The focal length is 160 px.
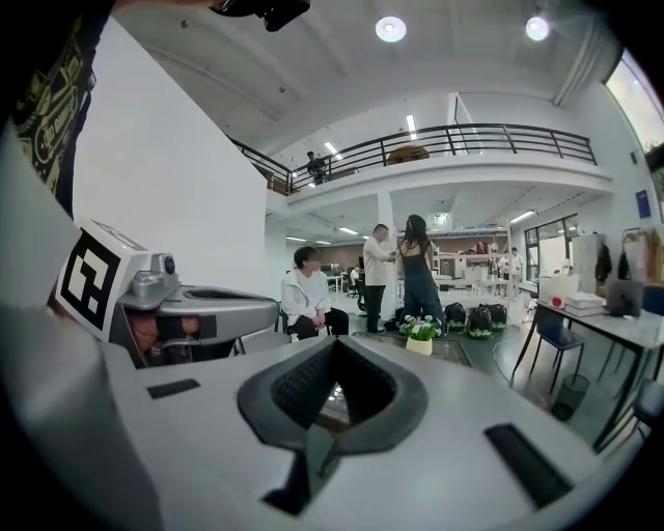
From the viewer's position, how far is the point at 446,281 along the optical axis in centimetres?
234.2

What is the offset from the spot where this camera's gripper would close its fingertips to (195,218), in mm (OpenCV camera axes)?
(-1033, -386, 808)

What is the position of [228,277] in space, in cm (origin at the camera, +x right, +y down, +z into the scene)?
(-92.8, 12.4, 120.7)

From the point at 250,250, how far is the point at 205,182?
29.04 inches

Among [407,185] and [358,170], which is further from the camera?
[358,170]

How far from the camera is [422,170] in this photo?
223.8 cm

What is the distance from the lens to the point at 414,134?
8.081ft

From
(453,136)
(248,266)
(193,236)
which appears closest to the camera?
(193,236)

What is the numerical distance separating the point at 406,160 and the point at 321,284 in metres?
2.981

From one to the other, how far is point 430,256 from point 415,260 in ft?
0.463

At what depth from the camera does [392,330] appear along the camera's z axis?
223.3 cm

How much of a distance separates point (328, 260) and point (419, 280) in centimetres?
572.9

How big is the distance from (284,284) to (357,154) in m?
3.248

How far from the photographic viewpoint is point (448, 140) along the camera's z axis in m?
2.114

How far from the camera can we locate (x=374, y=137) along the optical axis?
4.472m

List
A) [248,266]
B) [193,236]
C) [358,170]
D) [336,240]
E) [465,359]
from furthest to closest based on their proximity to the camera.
[336,240], [358,170], [248,266], [193,236], [465,359]

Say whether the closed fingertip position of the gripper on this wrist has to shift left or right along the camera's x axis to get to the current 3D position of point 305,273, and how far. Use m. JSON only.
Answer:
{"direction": "left", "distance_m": 0.297}

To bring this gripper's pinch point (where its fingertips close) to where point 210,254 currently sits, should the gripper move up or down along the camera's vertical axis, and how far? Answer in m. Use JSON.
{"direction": "up", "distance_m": 0.120}

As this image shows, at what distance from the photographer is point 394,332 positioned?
6.961ft

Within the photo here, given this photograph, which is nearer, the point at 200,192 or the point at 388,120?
the point at 200,192

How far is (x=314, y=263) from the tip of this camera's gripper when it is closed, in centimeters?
145.0

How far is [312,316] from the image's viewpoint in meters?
1.425

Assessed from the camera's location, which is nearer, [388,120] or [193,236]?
[193,236]

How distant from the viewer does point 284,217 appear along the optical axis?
426.2cm

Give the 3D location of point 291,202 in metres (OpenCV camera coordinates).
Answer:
(-1.168, -1.569, 3.853)

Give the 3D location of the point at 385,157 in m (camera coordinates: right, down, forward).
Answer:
(0.991, -2.136, 2.745)

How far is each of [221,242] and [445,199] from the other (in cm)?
417.3
